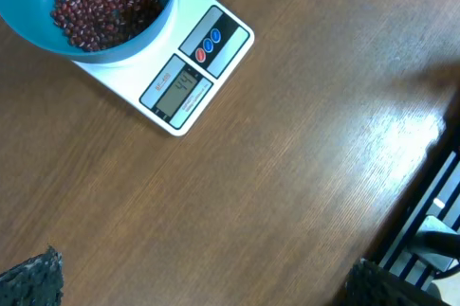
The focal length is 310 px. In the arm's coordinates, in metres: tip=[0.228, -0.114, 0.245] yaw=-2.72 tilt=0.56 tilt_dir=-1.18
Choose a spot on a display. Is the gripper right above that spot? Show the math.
Display: pixel (181, 88)
Where the gripper would land: (205, 217)
Offset right in the image ~ -0.028 m
Offset up in the image ~ 0.144 m
Image right, in the arm's axes = (cos(yaw), sin(yaw)) = (cos(-2.72), sin(-2.72)) = (-0.912, -0.409)
Image up, in the arm's axes = (-sin(yaw), cos(yaw)) = (0.409, -0.912)
Move = offset right * image right + offset up * image up = -0.028 * (-0.912, -0.409) + 0.144 * (0.409, -0.912) = (0.084, -0.120) m
Goal = tip + move = (0.228, -0.114) + (0.084, -0.120) = (0.312, -0.234) m
Length of the move = sqrt(0.084**2 + (-0.120)**2) = 0.146 m
Lined up (within 0.02 m)? 0.146 >= 0.02, so no
